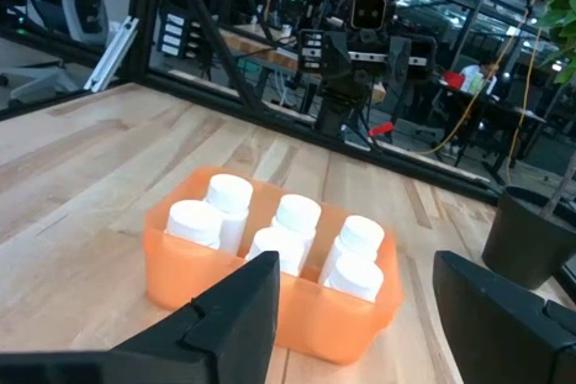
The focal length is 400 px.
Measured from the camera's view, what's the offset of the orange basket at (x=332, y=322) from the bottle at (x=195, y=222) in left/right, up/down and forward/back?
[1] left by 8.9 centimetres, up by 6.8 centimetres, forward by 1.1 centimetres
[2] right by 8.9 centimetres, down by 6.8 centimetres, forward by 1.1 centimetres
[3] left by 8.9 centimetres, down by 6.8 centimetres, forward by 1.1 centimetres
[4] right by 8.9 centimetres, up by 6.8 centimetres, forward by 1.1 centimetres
[2]
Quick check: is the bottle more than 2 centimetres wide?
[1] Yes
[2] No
[1]
